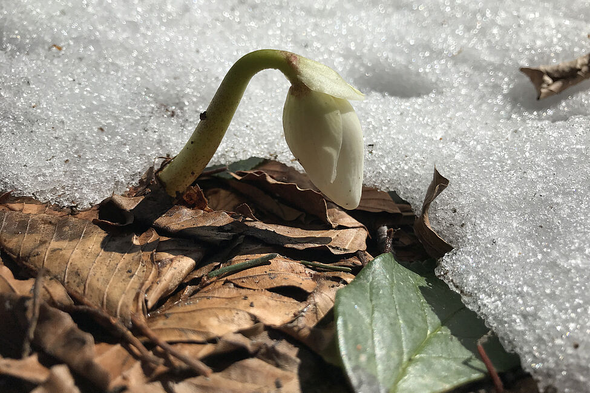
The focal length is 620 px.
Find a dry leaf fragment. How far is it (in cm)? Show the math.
Position in the image: (257, 230)
Edges: (155, 220), (366, 246)
Size in pixels = √((366 - 155)² + (246 - 220)²) = 213 px
Real size ≈ 6.1 cm
Depth = focal length · real size / size in pixels = 620 · 6.1 / 213 = 17.8 cm
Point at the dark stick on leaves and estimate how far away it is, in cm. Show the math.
Position in the image: (112, 326)
Edges: (70, 294), (161, 361)
Size in pixels = √((161 - 70)² + (361 - 294)²) = 113 px
Real size ≈ 2.5 cm
Depth = focal length · real size / size in pixels = 620 · 2.5 / 113 = 13.7 cm
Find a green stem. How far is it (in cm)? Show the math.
Position in the image: (221, 116)
Edges: (165, 188), (274, 50)
Size in pixels = √((274 - 165)² + (188 - 50)²) = 176 px
Real size ≈ 4.8 cm
Depth = focal length · real size / size in pixels = 620 · 4.8 / 176 = 16.9 cm
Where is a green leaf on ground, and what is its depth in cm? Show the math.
Position in the image: (409, 332)
Edges: (336, 301), (509, 368)
Size in pixels = √((509 - 336)² + (368 - 301)²) = 186 px
Real size ≈ 4.3 cm
Depth = focal length · real size / size in pixels = 620 · 4.3 / 186 = 14.3 cm
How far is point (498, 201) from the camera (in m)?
0.183
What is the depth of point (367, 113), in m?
0.224
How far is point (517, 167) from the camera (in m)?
0.194
